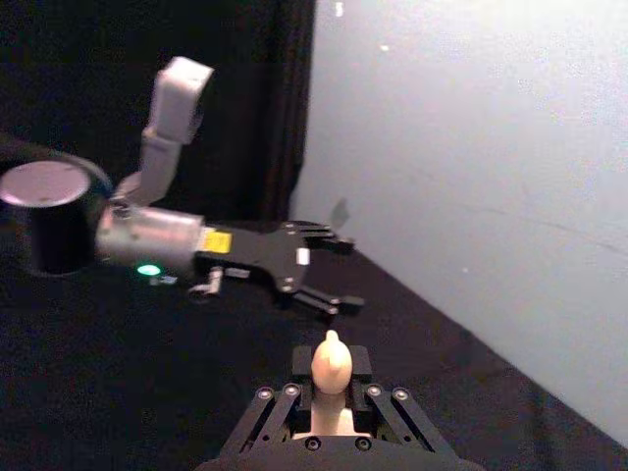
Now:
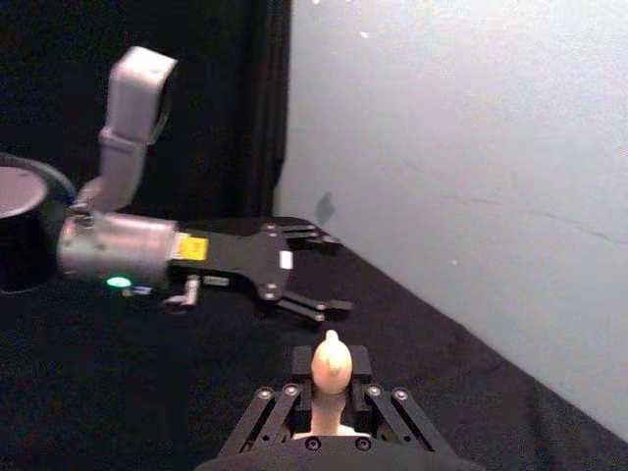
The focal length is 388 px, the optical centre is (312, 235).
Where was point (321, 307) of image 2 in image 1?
[334, 301]
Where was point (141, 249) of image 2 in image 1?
[171, 241]
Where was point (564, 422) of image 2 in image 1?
[565, 427]
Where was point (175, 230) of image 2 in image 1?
[202, 224]
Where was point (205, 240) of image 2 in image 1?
[229, 235]
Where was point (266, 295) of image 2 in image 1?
[283, 288]
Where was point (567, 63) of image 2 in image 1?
[579, 80]
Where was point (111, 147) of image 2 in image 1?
[150, 145]
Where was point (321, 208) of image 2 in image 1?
[336, 214]
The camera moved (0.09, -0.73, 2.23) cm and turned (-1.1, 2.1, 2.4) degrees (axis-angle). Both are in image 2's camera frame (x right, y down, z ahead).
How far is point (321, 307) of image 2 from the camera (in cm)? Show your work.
In image 1: (334, 301)
Lens distortion: small
Without the rotation = (334, 301) rotated by (1.1, -2.1, -2.4) degrees = (322, 293)
Disparity in y = 293 - 307 = -14 px
Pixels from centre = 293 - 235 = 58 px
Depth = (focal length * move down - pixels from centre * move ahead) / disparity = (388 * (-0.73) - 58 * 2.23) / (-14) = (-283.24 - 129.34) / (-14) = -412.58 / (-14) = 29.5 cm
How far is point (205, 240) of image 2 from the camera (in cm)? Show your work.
In image 1: (229, 235)
Lens distortion: small
Without the rotation = (229, 235) rotated by (1.1, -2.1, -2.4) degrees = (214, 231)
Disparity in x = 214 - 205 = 9 px, too small to triangulate
Estimated depth ~ 32.2 cm
